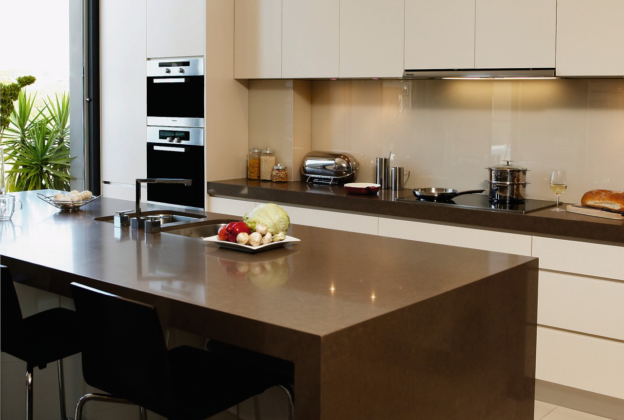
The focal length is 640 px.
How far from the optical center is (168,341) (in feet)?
6.79

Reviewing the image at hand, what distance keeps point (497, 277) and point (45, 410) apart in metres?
1.77

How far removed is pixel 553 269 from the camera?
9.76ft

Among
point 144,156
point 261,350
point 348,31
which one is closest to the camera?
point 261,350

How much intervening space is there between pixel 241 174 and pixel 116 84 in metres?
1.21

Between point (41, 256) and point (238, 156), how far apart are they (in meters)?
2.72

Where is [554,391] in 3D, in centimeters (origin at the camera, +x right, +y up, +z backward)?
(118, -88, -310)

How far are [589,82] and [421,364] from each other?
241 centimetres

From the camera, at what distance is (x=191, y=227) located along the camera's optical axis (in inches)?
102

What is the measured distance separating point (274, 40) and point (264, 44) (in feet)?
0.28

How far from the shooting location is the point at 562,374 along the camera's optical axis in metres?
3.02

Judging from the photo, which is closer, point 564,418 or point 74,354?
point 74,354

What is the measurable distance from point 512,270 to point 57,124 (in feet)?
13.5

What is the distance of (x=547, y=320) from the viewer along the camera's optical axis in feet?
9.95

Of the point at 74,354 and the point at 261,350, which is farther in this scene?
the point at 74,354

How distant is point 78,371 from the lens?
2.39 metres

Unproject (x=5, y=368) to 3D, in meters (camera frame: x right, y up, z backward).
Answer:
(-1.19, -0.62, -2.49)

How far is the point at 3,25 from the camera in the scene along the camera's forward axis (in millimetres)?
4547

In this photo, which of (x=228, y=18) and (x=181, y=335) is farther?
(x=228, y=18)

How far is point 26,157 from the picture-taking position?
4.94 m

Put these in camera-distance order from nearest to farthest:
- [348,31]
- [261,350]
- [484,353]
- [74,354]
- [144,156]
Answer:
[261,350], [484,353], [74,354], [348,31], [144,156]

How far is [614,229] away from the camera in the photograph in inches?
109

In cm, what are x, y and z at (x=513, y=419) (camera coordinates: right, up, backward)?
(63, -65, -199)
